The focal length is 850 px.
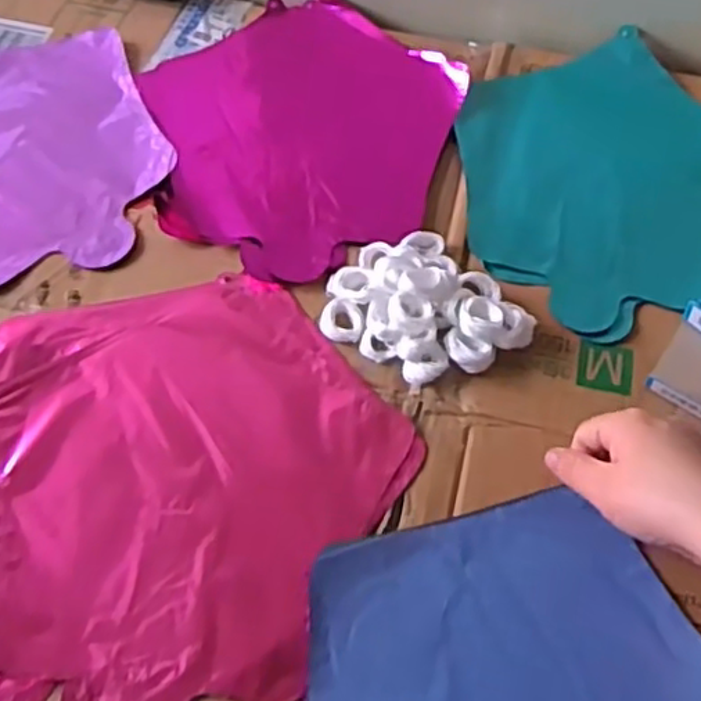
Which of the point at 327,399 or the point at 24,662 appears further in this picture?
the point at 327,399

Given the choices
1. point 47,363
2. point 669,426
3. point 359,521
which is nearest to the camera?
point 669,426

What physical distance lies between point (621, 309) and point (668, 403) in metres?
0.07

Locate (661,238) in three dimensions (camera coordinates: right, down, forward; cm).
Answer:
(21.4, -7.7, 56.5)

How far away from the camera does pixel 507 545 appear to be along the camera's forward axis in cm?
47.4

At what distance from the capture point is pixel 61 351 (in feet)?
1.77

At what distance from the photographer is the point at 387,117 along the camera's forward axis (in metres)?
0.63

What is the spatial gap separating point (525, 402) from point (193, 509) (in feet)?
0.67

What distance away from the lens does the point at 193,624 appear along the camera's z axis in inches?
18.23

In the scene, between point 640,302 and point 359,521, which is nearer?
point 359,521

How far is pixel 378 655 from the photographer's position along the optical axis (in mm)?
453

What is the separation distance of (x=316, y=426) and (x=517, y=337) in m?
0.13

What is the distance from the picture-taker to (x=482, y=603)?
463mm

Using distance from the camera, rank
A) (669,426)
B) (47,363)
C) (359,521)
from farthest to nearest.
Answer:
(47,363) → (359,521) → (669,426)

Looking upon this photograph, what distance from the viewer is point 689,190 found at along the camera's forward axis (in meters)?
0.58

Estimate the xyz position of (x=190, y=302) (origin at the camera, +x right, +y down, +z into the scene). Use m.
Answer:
(-0.103, -0.032, 0.553)

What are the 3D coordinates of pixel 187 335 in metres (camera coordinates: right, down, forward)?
(-0.102, -0.010, 0.543)

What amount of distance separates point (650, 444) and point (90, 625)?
0.998ft

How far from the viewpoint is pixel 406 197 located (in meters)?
0.59

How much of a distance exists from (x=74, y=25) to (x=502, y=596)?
562 mm

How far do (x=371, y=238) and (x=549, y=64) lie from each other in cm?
22.7

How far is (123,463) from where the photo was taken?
50.5 centimetres
